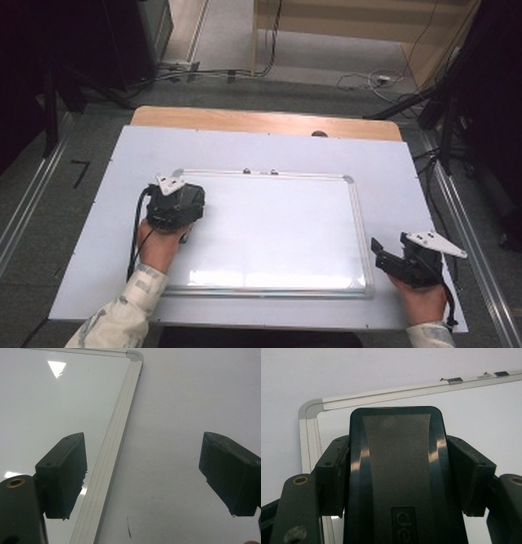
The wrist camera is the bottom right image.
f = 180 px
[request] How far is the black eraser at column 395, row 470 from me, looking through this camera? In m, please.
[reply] 0.075 m
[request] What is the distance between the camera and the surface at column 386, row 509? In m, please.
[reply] 0.068 m
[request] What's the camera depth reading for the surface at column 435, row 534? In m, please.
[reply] 0.065 m
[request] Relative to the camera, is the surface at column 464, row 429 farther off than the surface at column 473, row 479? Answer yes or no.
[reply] Yes
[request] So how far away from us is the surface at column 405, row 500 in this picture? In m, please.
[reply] 0.070 m
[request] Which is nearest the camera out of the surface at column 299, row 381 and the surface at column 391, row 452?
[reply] The surface at column 391, row 452
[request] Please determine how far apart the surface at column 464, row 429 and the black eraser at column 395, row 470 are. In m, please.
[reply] 0.136 m
